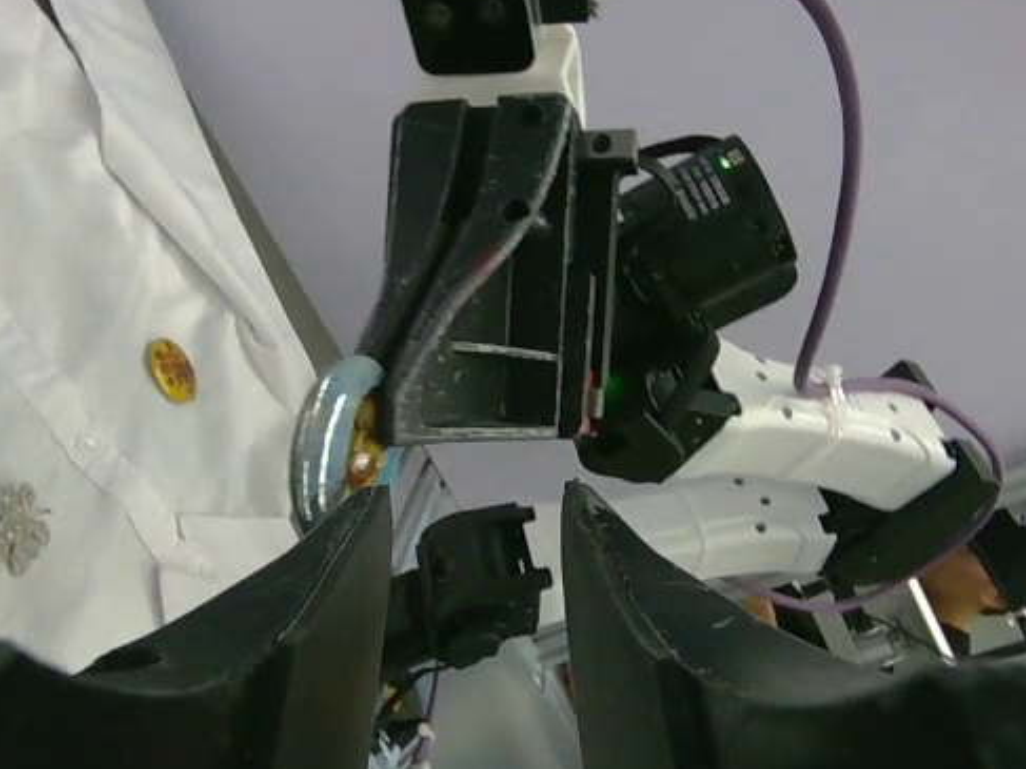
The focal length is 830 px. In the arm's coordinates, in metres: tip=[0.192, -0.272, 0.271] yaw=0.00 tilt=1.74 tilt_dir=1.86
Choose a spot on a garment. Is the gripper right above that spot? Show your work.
Garment: at (7, 215)
Where the gripper would land: left of the picture
Gap right in the picture: about -0.093 m, after correcting for the viewing angle (in raw pixels, the point is right of the landing spot)
Gap up in the picture: about 0.309 m
Picture right, in the arm's axes = (cos(yaw), sin(yaw)) = (cos(0.00), sin(0.00)) = (1.000, 0.000)
Picture up, in the arm's axes = (-sin(yaw), cos(yaw)) = (0.000, 1.000)
Move = gap right * picture right + gap up * picture up = -0.093 * (1.000, 0.000) + 0.309 * (0.000, 1.000) = (-0.093, 0.309) m
Target = tip + move = (0.192, -0.272) + (-0.093, 0.309) = (0.099, 0.037) m
Length of the move = sqrt((-0.093)^2 + 0.309^2) = 0.323 m
Lined up (within 0.02 m)? 0.323 >= 0.02, so no
